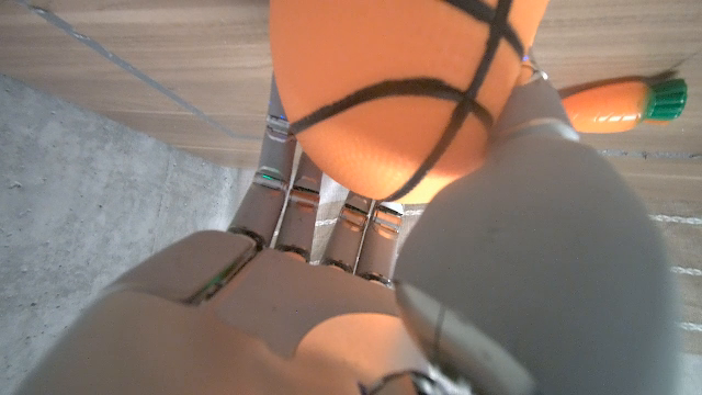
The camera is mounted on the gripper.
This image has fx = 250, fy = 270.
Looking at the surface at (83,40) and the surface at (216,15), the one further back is the surface at (83,40).
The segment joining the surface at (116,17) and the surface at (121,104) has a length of 24.4 centimetres.
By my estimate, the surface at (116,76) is 30.0 centimetres from the camera.
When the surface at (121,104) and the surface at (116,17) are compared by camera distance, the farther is the surface at (121,104).
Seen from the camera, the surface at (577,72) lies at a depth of 21.4 centimetres.
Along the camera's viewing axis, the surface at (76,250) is 41.2 centimetres out.
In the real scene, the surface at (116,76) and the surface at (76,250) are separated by 30.1 centimetres, point to point.
